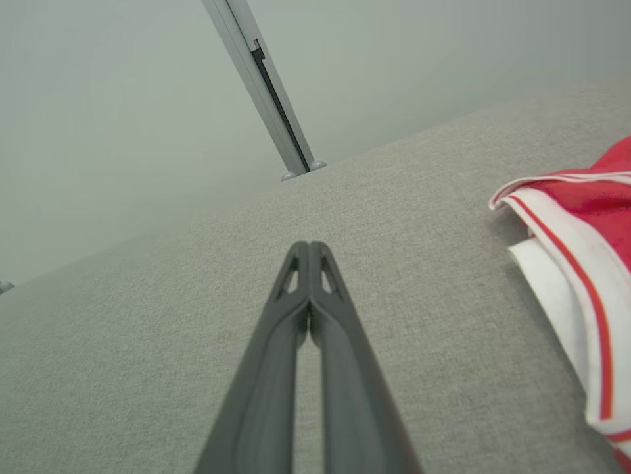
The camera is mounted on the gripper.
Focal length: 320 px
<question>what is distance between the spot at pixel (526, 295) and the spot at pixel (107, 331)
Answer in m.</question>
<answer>Around 0.339 metres.</answer>
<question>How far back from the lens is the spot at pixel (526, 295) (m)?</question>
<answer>Around 0.178 metres.</answer>
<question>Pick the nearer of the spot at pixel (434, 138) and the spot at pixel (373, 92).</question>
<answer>The spot at pixel (434, 138).</answer>
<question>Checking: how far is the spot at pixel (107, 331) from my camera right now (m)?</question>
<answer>Around 0.299 metres.</answer>
